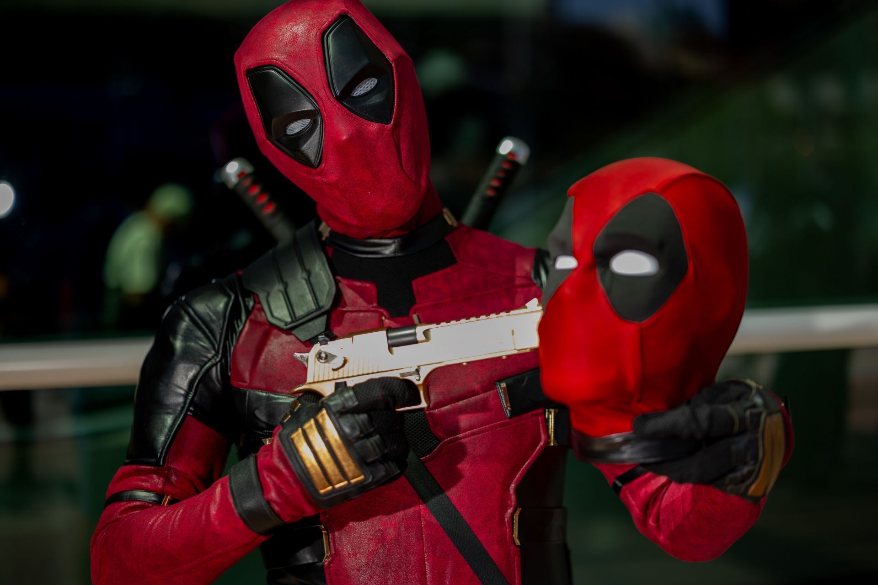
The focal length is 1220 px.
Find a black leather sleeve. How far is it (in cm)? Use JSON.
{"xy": [189, 369], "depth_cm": 142.2}
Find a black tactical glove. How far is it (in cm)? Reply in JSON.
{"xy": [725, 438], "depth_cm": 112.0}
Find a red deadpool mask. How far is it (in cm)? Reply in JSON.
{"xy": [639, 290], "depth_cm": 108.0}
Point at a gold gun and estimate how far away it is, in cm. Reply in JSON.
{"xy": [419, 349], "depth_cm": 131.2}
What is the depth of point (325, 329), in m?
1.402
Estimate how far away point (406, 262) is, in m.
1.455
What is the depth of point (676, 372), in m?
1.109
